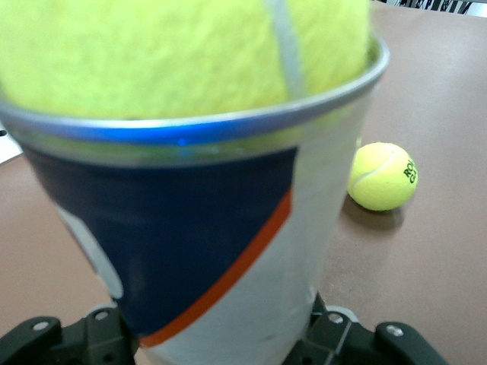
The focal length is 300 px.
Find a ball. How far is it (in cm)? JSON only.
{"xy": [383, 182], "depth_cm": 27.5}
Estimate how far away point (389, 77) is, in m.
0.575
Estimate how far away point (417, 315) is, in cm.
22.7
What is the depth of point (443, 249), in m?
0.273
